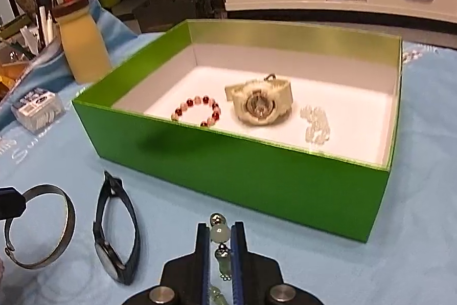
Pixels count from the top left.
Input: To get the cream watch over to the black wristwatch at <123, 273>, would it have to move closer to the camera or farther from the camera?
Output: closer
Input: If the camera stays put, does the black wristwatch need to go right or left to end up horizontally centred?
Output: right
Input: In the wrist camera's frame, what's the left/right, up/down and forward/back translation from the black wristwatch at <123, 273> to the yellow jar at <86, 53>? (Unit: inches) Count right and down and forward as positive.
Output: [-5.9, -9.4, 10.2]
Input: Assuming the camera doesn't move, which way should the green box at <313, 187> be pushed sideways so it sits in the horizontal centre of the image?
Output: left
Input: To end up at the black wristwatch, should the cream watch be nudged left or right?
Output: left
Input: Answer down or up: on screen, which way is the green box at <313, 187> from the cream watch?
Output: down
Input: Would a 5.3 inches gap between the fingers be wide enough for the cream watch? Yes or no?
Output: yes
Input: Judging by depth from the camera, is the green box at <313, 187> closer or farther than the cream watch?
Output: closer
